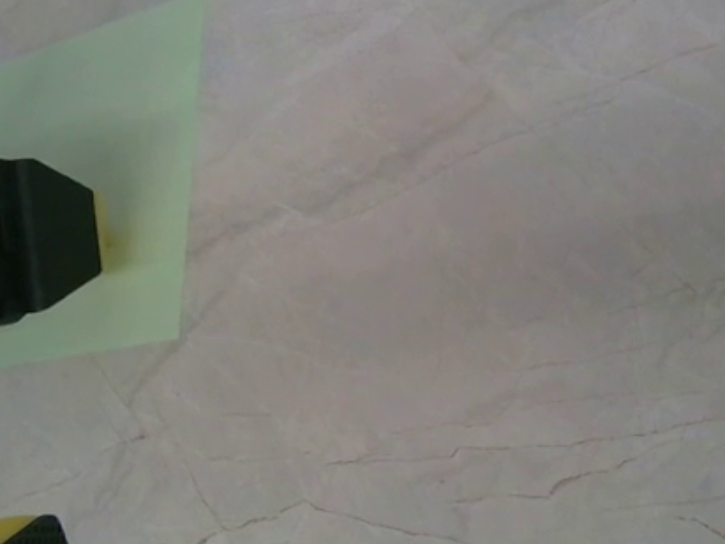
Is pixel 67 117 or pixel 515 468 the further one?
pixel 67 117

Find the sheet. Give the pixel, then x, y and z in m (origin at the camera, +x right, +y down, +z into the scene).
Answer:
(89, 108), at (-0.146, -0.087, 0.378)

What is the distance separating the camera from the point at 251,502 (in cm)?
26.3

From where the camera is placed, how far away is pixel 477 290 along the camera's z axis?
0.25m

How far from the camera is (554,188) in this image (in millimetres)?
250

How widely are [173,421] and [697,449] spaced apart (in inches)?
7.88

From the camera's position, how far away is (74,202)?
296 mm

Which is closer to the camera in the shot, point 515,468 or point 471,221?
point 515,468

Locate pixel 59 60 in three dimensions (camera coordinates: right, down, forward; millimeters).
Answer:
(-173, -120, 404)

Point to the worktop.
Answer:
(545, 214)

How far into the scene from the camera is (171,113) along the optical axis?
349 millimetres

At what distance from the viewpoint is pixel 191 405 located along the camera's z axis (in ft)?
0.95

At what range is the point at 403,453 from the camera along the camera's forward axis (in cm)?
24.4

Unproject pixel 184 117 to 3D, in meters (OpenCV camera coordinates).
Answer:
(-0.087, -0.075, 0.345)

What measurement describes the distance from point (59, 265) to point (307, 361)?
10.9 cm

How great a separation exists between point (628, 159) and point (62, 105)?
30.3 centimetres

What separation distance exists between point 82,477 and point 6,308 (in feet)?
0.27

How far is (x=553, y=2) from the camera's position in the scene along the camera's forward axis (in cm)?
27.6
